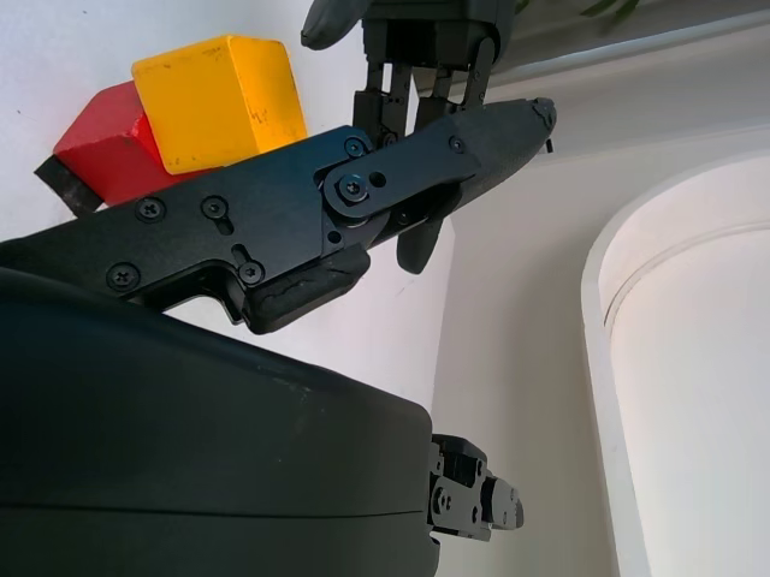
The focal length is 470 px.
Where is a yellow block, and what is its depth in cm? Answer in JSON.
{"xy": [220, 101], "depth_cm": 19.0}
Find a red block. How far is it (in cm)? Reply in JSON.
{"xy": [108, 147], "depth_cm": 20.1}
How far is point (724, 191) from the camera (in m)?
0.77
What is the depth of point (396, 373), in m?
0.62
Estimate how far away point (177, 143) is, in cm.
20.2
